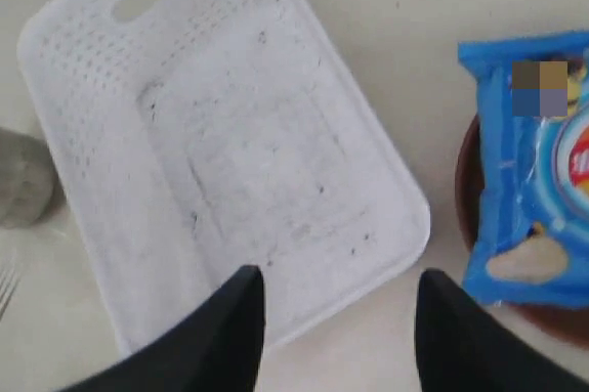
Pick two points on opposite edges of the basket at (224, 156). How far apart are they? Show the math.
True size ≈ 17.6 cm
Edges: (66, 194), (359, 89)
Apparent size = √((359 - 66)² + (194 - 89)²) = 311 px
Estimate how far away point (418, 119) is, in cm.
29.6
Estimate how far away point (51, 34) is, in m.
0.304
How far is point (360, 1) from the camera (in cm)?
32.0
